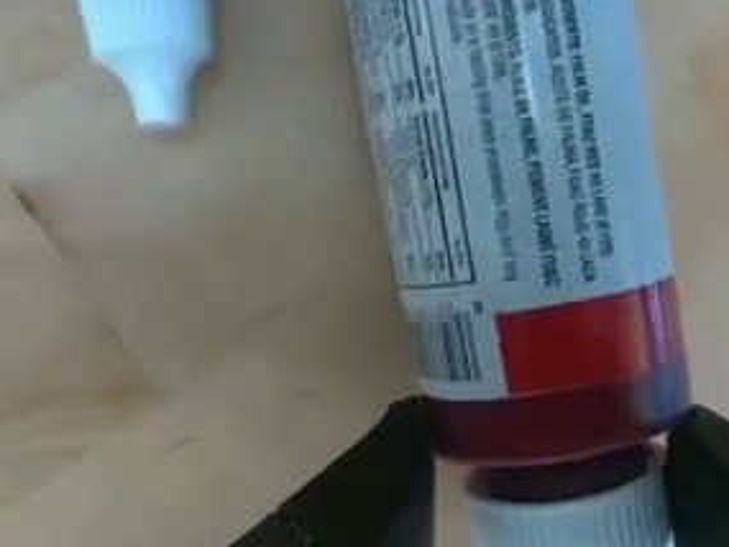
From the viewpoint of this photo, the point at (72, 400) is 11.5 cm away.
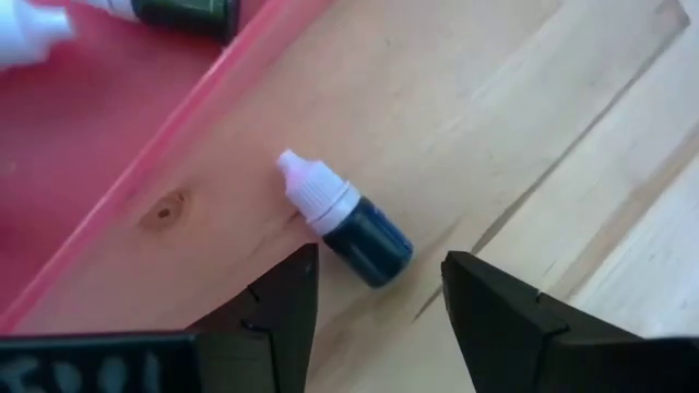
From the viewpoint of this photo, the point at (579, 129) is 12.8 cm away.
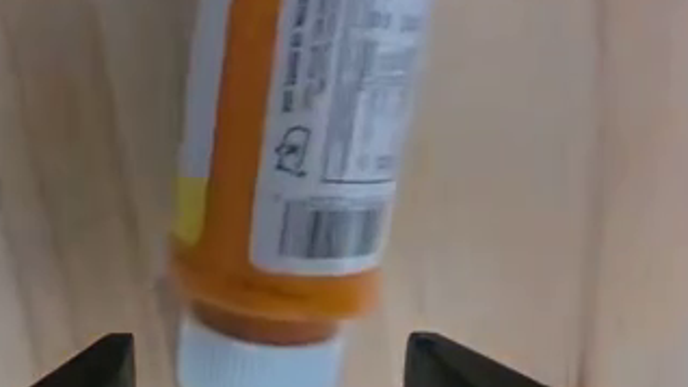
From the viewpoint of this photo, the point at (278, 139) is 9.6 cm away.
